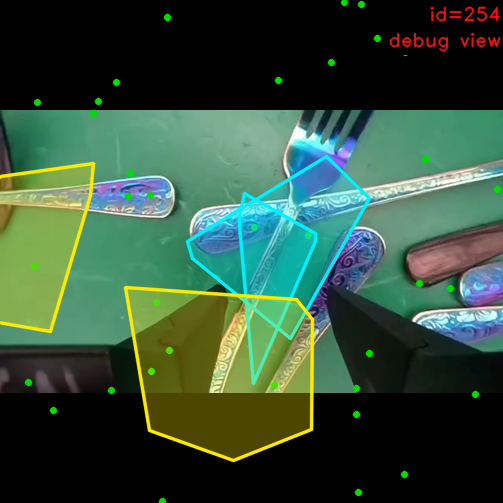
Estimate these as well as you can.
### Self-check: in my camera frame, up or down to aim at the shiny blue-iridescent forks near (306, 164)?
up

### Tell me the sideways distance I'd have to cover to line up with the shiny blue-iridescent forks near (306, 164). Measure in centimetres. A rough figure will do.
1 centimetre to the right

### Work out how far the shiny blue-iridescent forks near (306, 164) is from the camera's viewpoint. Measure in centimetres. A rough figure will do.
10 centimetres

